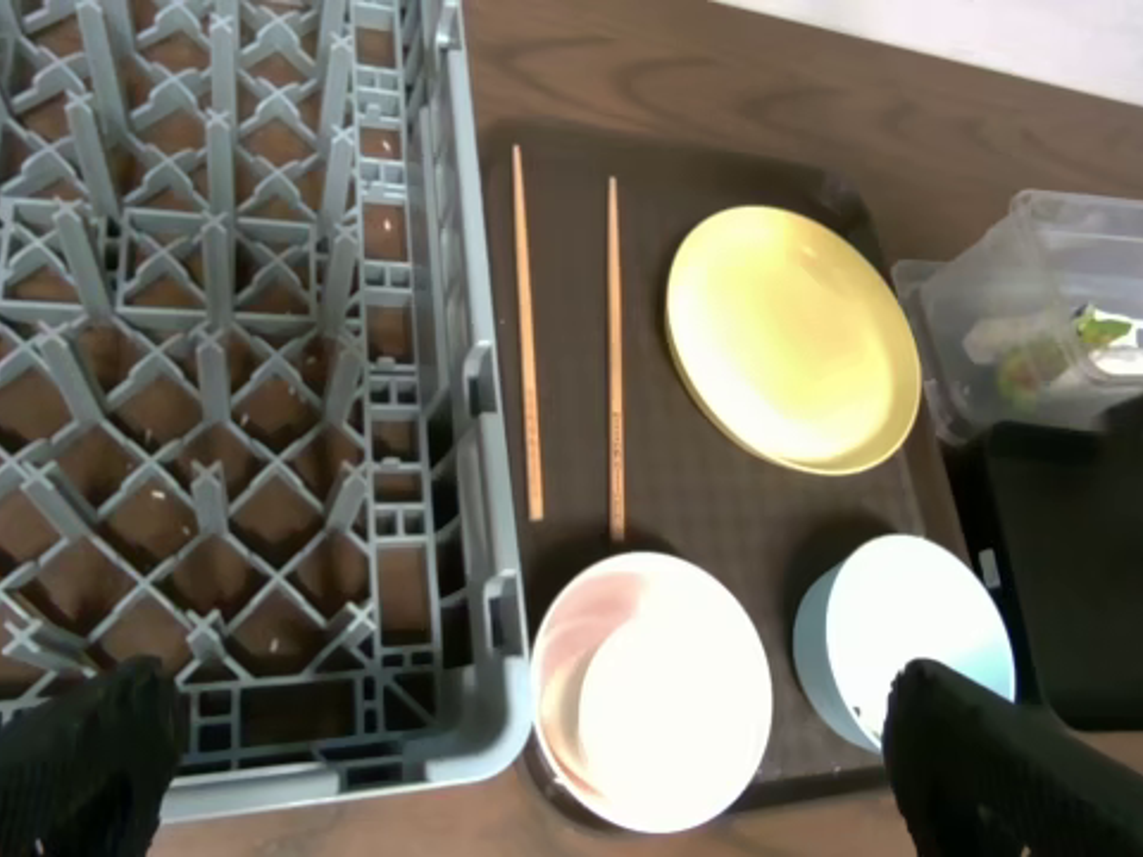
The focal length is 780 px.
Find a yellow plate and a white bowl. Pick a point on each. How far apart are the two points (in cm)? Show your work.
Yellow plate: at (794, 353), depth ≈ 49.7 cm
White bowl: at (894, 608), depth ≈ 44.2 cm
Offset in the image plane ≈ 15.6 cm
Depth offset = 49.7 − 44.2 = 5.5 cm
Distance = √(offset in the image plane² + depth offset²) = √(15.6² + 5.5²) = 16.5 cm
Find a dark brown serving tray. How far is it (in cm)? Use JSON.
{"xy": [763, 522], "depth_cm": 44.9}
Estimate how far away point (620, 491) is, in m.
0.42
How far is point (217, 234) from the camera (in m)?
0.38
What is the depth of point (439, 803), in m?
0.35
